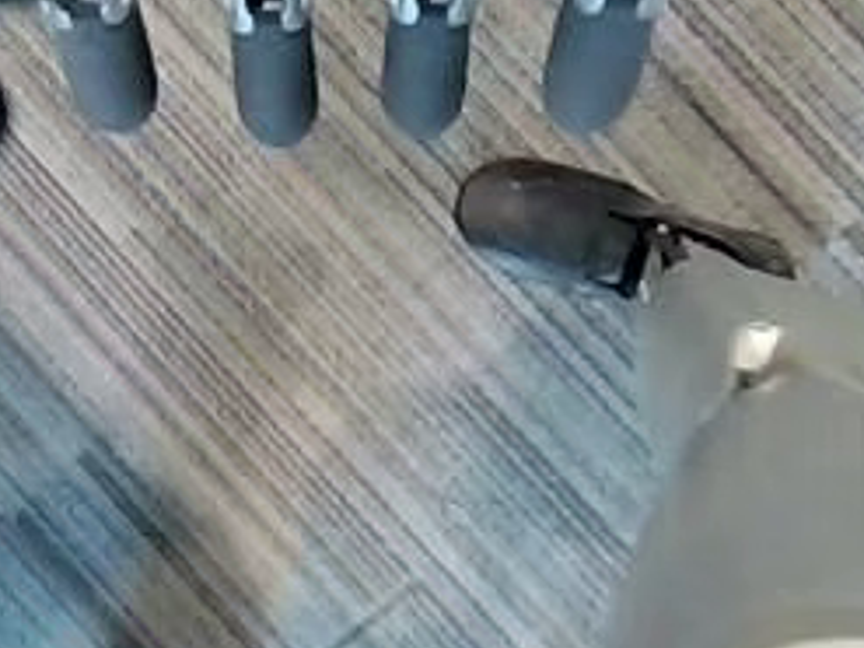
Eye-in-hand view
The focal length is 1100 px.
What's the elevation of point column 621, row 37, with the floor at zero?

Its height is 20.4 in.

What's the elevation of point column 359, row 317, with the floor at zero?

Its height is 0.0 in.

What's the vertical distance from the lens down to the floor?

The camera is at 27.0 in.

